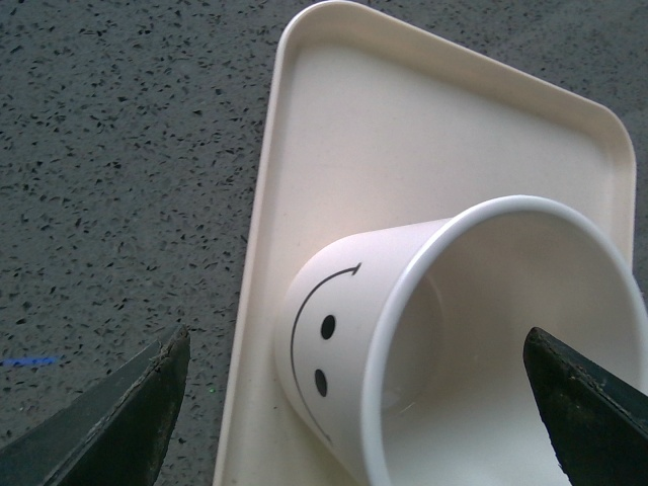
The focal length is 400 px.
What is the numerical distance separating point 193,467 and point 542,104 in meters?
0.246

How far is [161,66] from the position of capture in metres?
0.154

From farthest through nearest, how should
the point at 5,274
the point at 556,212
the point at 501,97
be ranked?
the point at 501,97, the point at 5,274, the point at 556,212

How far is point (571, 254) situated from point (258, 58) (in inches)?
5.45

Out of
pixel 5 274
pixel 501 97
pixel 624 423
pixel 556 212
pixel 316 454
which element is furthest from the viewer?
pixel 501 97

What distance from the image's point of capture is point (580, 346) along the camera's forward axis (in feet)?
0.402

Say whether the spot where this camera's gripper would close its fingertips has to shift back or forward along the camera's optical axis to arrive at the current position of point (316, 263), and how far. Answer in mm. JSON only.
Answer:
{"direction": "forward", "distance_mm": 51}

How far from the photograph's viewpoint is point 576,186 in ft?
0.783

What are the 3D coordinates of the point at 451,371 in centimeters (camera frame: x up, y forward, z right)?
(-5.7, 18.5, 5.8)

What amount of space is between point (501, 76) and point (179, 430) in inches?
8.73

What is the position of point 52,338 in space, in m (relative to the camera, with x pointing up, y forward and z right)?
(-0.031, 0.135, -0.092)

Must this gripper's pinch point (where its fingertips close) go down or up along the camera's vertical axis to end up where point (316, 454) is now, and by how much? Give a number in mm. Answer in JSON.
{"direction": "down", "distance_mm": 63}

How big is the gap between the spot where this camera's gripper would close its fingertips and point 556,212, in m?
0.060

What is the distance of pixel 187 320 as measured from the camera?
153 millimetres

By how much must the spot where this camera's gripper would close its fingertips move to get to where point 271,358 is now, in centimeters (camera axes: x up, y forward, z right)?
(-2.2, 6.1, -2.9)

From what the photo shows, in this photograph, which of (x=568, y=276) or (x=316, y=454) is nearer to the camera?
(x=568, y=276)

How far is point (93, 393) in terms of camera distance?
0.073m

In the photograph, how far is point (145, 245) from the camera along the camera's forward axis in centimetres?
14.8

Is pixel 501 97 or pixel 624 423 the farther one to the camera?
pixel 501 97

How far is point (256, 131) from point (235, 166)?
0.018 meters

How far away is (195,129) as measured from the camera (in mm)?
157

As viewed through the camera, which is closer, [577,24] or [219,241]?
[219,241]

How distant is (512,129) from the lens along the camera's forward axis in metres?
0.220

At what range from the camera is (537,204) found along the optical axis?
0.099m

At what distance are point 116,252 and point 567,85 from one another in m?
0.264

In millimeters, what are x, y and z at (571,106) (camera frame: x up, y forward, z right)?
(80, 227, 140)

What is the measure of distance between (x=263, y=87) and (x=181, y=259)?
0.258ft
